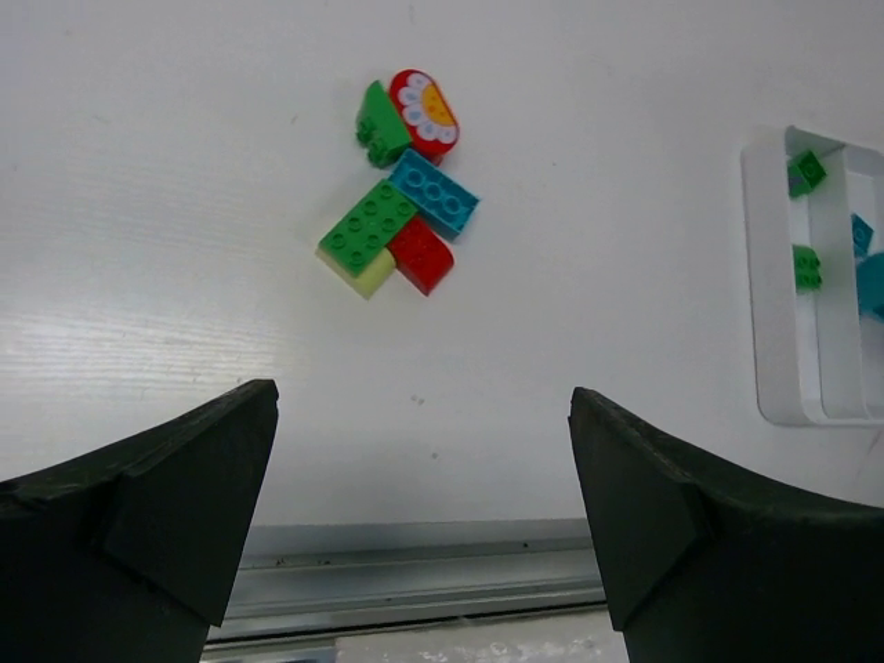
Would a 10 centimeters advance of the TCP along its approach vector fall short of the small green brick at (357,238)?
Yes
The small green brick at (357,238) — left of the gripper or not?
Yes
